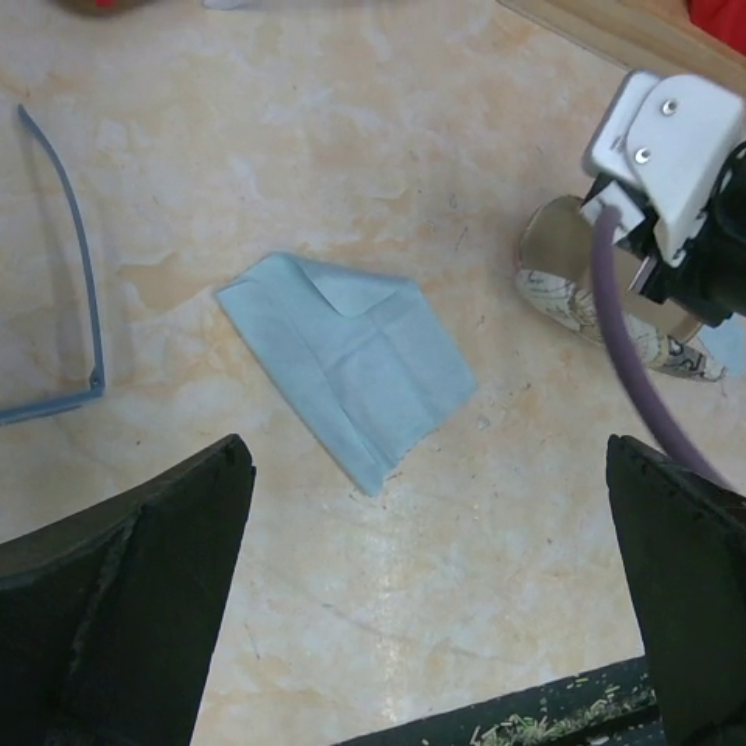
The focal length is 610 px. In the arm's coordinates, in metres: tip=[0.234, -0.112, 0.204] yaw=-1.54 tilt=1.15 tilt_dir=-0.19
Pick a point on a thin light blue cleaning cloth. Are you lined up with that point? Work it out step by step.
Thin light blue cleaning cloth: at (350, 342)
Spot straight below the gripper: (272, 485)
Gap right in the image ≈ 0.040 m
Gap up in the image ≈ 0.081 m
Image right, in the arm's axes = (cos(yaw), sin(yaw)) = (cos(-1.54), sin(-1.54)) = (0.031, -1.000)
Image up, in the arm's axes = (-sin(yaw), cos(yaw)) = (1.000, 0.031)
Move = gap right × image right + gap up × image up = 0.040 × (0.031, -1.000) + 0.081 × (1.000, 0.031) = (0.082, -0.037) m
Goal = tip + move = (0.234, -0.112) + (0.082, -0.037) = (0.316, -0.149) m
Length of the move = √(0.082² + (-0.037)²) = 0.090 m
Lined up (within 0.02 m)? 0.090 ≥ 0.02, so no
